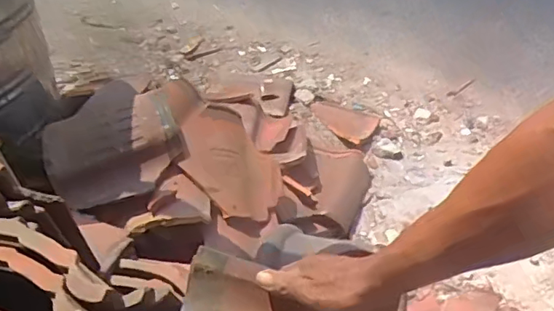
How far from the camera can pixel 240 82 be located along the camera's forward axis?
2.112 m

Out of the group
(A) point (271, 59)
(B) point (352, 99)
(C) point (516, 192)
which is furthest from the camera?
(A) point (271, 59)

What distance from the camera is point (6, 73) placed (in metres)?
1.452

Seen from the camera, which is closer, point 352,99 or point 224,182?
point 224,182

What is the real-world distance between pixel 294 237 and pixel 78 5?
6.355 ft

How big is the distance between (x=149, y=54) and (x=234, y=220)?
4.138 feet

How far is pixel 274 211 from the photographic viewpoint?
1.406 metres

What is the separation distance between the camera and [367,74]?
2.265 m

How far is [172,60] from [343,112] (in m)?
0.793

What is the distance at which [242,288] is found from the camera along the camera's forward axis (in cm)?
61.6

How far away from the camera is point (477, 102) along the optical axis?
2133 millimetres

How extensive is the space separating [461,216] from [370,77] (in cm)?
188.3

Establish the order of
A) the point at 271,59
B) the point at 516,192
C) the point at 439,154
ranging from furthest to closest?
the point at 271,59
the point at 439,154
the point at 516,192

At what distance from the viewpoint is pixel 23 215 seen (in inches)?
32.16

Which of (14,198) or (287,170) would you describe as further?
(287,170)

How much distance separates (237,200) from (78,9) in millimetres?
1792

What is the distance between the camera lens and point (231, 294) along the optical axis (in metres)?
0.613

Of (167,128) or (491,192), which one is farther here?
(167,128)

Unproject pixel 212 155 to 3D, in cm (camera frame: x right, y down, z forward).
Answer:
(-16.5, 0.1, 138.9)

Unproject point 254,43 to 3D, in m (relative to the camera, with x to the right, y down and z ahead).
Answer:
(-0.101, -0.505, 2.451)

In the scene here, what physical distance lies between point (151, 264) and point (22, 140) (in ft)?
2.070

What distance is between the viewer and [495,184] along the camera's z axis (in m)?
0.418

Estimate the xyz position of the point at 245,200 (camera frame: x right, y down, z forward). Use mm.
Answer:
(-78, 112, 1363)
